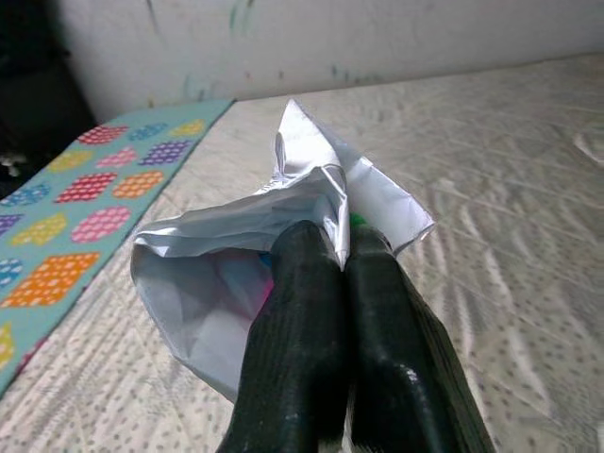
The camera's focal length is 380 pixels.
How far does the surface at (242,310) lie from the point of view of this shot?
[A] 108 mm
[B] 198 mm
A
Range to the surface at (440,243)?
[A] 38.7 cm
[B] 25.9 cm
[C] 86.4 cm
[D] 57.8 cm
D
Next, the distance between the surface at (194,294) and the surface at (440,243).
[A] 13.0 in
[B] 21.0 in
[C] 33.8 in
B
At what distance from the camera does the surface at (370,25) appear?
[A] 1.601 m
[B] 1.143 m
B
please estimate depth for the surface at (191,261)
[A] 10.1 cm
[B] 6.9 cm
A
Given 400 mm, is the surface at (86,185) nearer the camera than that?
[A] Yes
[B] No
B
